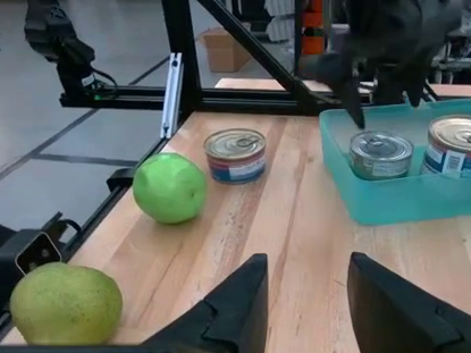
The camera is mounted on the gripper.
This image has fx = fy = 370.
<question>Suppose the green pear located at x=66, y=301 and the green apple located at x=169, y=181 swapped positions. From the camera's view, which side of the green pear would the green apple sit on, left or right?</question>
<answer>left</answer>
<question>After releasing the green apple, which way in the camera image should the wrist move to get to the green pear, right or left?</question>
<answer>left</answer>
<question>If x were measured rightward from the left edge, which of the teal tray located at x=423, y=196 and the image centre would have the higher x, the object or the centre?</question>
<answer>the object</answer>
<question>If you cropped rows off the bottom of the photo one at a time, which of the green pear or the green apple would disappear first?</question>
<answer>the green pear</answer>
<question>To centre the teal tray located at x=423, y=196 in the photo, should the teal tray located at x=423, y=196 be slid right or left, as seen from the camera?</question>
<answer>left</answer>
